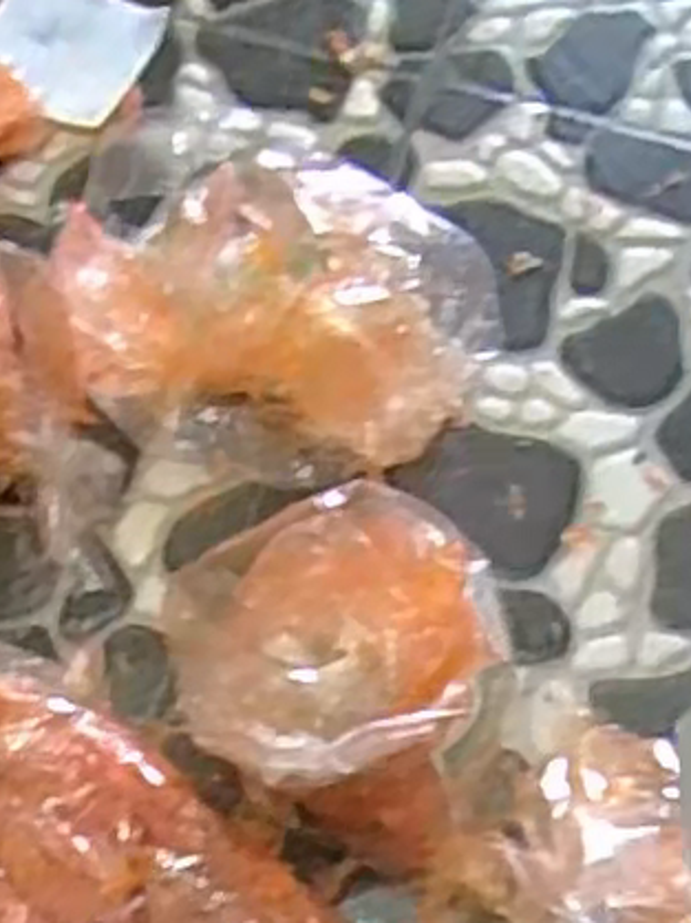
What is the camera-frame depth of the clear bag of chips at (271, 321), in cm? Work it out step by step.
Opposite edges: (65, 321), (498, 321)
Physical span parallel to the image plane ≈ 19.3 cm
Span in the image = 498 - 65 = 433 px
Focal length ≈ 1450 px
Depth = focal length · physical span / span in the image = 1450 · 19.3 / 433 = 64.6 cm
